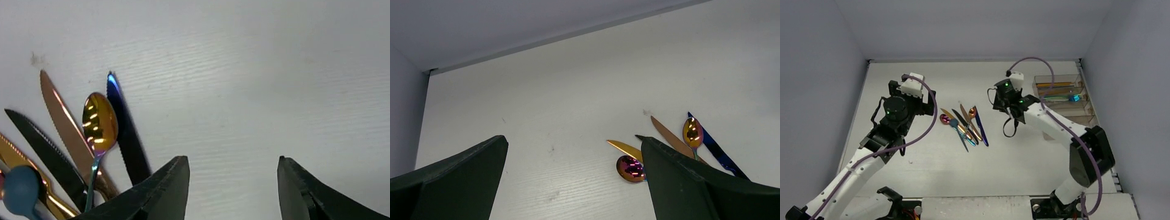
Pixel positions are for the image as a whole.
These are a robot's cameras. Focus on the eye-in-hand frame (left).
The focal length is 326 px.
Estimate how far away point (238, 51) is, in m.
0.268
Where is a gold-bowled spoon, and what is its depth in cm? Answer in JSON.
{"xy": [100, 123], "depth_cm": 26.9}
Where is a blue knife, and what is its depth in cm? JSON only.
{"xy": [127, 138], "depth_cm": 27.8}
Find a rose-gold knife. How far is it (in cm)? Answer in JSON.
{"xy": [63, 114], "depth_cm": 28.8}
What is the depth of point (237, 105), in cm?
26.8
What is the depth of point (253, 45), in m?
0.266
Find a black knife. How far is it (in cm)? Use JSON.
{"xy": [44, 151], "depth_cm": 28.9}
